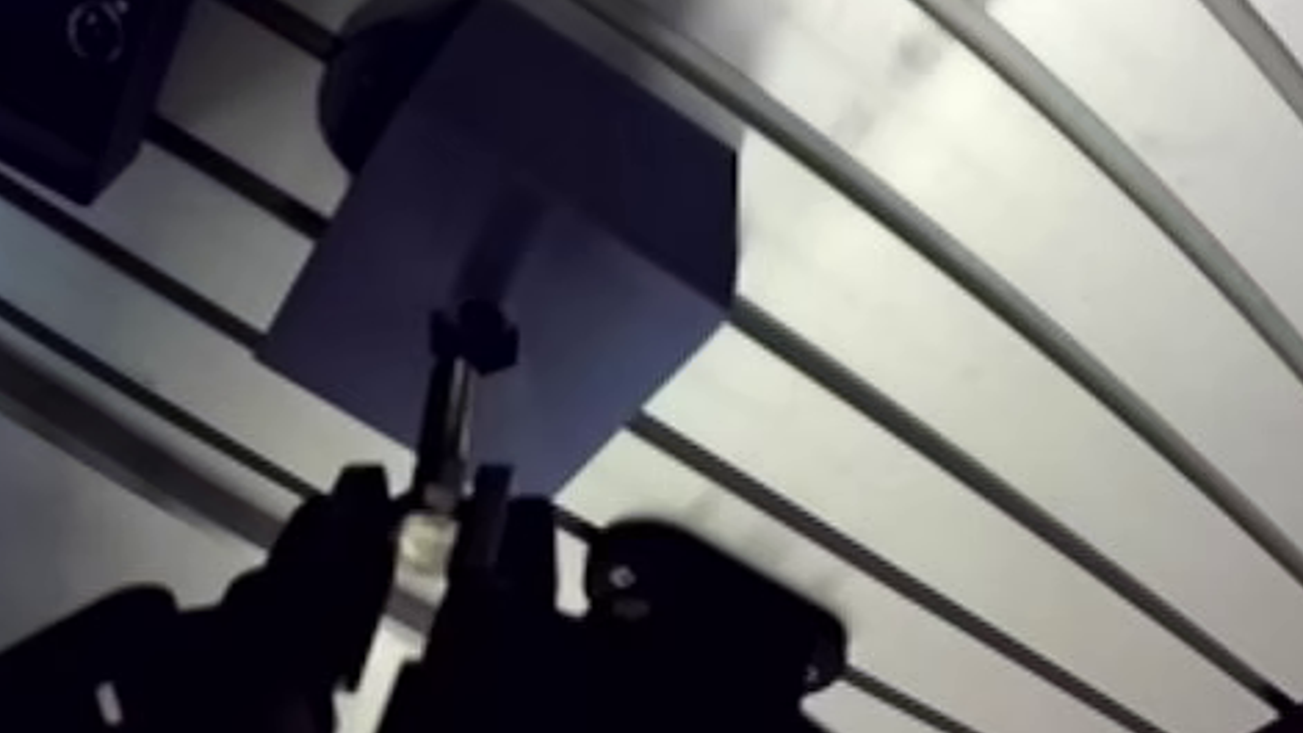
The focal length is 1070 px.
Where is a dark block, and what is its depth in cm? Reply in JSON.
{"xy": [543, 186], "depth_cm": 19.1}
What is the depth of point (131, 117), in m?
0.24
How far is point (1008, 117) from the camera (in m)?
0.24
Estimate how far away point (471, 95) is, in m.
0.20
